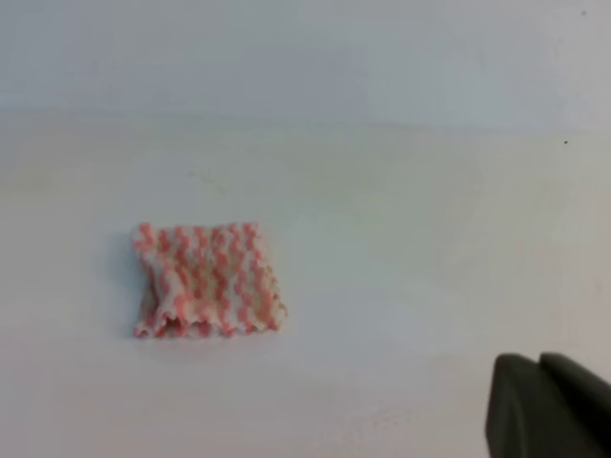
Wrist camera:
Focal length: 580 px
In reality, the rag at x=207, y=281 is 8.8 centimeters wide.
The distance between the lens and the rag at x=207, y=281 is 40.2 centimeters.
